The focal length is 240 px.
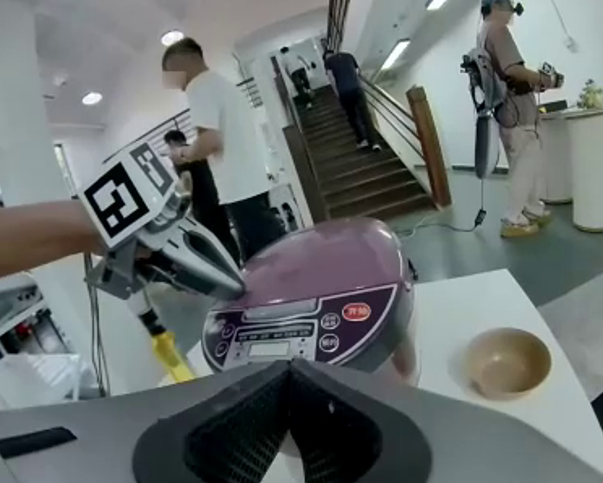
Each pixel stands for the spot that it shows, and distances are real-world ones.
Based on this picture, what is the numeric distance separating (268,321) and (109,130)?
28.487ft

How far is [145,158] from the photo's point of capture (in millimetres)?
199

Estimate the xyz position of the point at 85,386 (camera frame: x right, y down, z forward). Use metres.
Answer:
(-1.641, 1.113, 1.311)

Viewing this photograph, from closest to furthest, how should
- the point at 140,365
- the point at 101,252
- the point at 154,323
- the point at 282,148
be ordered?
the point at 101,252, the point at 154,323, the point at 140,365, the point at 282,148

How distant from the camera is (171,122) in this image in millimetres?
5934

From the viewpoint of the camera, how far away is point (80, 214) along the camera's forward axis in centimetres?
18.3

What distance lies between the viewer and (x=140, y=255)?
21.1 cm

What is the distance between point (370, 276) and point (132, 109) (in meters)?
8.320

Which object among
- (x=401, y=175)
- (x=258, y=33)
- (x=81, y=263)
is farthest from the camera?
(x=258, y=33)

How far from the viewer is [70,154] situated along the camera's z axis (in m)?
5.028

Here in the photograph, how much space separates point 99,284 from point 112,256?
60mm

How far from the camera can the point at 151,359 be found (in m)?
1.113

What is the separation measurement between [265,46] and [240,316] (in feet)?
26.346

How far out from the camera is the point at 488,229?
5.646 ft

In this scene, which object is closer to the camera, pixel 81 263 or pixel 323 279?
pixel 323 279

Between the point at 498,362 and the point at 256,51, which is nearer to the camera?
the point at 498,362

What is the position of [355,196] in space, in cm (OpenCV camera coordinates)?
(66.9, -54.8, 294.8)

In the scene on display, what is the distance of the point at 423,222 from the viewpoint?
2.254 meters

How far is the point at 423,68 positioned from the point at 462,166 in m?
1.840

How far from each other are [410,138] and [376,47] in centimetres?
219.9

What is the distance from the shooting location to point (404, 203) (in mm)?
2623

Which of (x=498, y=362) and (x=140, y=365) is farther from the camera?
(x=140, y=365)

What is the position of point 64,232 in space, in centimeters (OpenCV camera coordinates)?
(-23.7, -0.9, 18.4)
